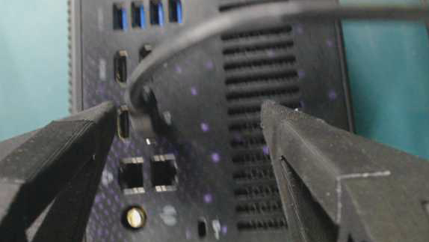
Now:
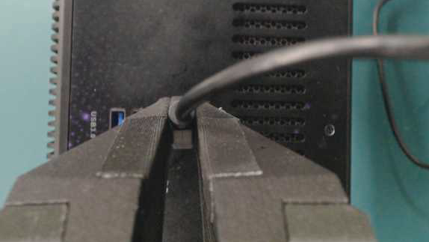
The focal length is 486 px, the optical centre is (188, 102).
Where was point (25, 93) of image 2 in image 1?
hidden
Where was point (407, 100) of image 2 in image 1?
out of view
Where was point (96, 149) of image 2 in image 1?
on the gripper
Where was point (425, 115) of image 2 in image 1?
out of view
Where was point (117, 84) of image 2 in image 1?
out of view
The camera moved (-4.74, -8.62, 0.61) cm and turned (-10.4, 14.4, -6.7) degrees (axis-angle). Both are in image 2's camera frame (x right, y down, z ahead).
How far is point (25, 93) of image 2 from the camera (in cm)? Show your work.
In image 1: hidden, so can't triangulate
Depth: about 36.6 cm
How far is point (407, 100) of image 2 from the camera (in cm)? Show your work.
In image 1: out of view, so can't triangulate
Depth: about 39.0 cm
